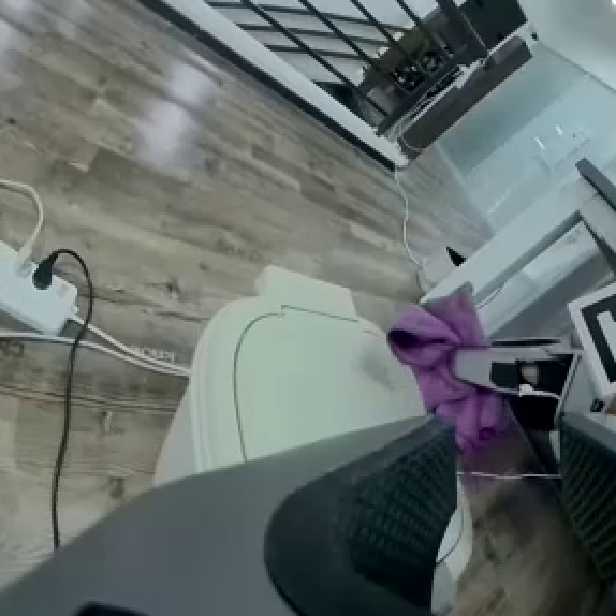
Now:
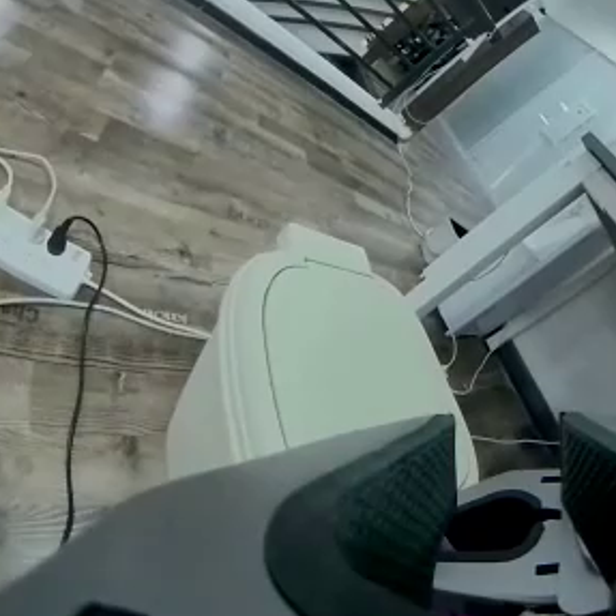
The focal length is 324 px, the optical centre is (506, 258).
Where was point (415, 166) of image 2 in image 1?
[411, 194]
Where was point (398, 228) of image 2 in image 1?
[394, 258]
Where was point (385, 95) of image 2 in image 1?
[381, 123]
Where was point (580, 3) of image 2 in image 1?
[572, 28]
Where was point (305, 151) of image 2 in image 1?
[299, 181]
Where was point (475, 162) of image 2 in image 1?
[472, 188]
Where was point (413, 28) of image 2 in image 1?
[408, 57]
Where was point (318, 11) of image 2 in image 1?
[313, 40]
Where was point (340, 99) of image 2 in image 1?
[335, 128]
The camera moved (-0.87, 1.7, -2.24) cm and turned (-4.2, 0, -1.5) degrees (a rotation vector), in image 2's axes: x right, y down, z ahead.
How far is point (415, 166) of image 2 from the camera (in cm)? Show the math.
Match in image 1: (411, 194)
Lens distortion: small
Without the rotation = (411, 194) rotated by (4.2, 0, 1.5) degrees = (411, 166)
Parallax in x = 411 - 415 = -4 px, too small to triangulate
Estimated depth: about 217.2 cm
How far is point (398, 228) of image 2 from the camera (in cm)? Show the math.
Match in image 1: (394, 258)
Lens distortion: small
Without the rotation = (394, 258) rotated by (4.2, 0, 1.5) degrees = (394, 231)
Parallax in x = 394 - 398 = -4 px, too small to triangulate
Estimated depth: about 140.5 cm
